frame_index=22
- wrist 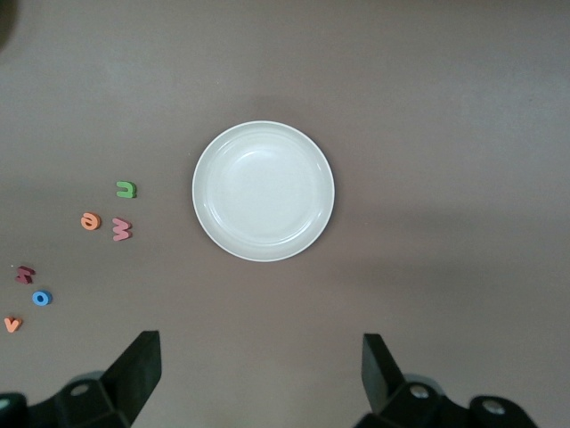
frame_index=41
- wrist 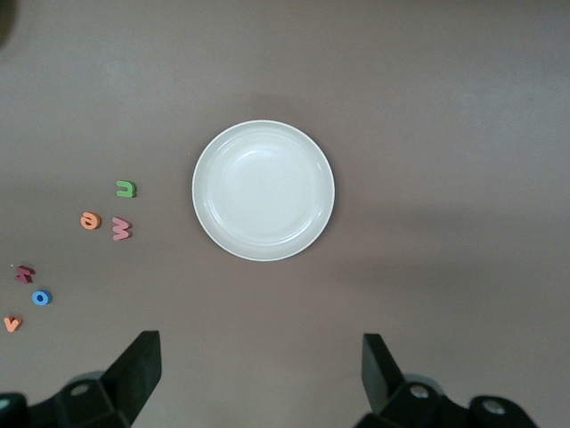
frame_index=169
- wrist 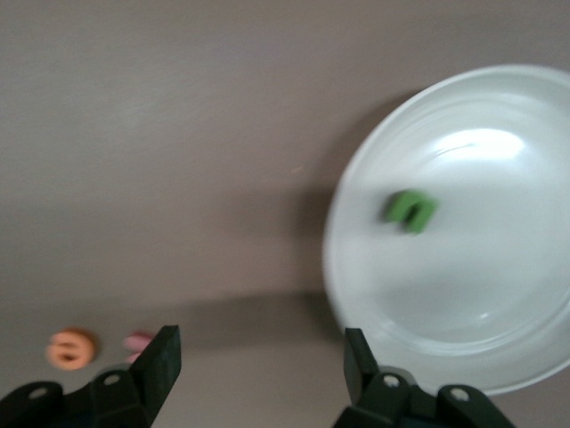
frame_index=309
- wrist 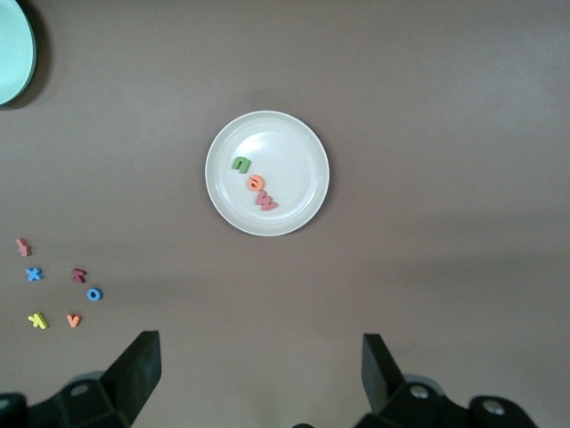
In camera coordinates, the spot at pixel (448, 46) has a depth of 51 centimeters.
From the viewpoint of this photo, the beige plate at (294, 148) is 55 centimeters away.
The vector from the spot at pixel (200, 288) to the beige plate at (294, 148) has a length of 30 centimeters.
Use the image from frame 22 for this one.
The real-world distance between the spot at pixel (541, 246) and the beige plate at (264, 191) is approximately 42 centimeters.
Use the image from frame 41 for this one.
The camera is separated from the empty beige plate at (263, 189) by 50 centimeters.
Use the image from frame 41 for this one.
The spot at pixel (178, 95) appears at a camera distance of 48 centimeters.
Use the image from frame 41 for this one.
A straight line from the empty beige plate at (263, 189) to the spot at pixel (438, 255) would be 28 centimeters long.
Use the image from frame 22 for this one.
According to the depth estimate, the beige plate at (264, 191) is 50 centimeters from the camera.
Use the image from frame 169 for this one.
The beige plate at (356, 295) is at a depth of 21 centimeters.
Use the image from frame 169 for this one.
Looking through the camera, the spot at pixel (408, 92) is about 21 centimeters away.
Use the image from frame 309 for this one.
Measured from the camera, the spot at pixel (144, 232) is 61 centimeters away.
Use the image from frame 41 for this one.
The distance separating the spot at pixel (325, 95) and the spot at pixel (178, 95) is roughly 20 centimeters.
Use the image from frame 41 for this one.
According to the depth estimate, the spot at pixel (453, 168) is 49 centimeters from the camera.
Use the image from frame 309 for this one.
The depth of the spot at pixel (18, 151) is 61 centimeters.
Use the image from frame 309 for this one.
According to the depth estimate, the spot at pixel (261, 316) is 62 centimeters from the camera.
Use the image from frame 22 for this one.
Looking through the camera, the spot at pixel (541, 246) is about 51 centimeters away.
